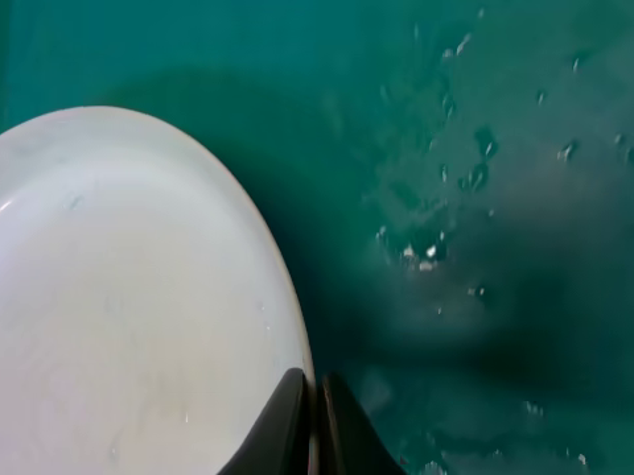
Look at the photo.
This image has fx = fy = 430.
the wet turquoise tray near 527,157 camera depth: 11.8 centimeters
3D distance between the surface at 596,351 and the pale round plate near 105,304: 14.3 centimeters
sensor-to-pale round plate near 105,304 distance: 13.8 centimeters
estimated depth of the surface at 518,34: 12.1 centimeters
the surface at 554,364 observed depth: 11.3 centimeters
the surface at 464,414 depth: 12.1 centimeters
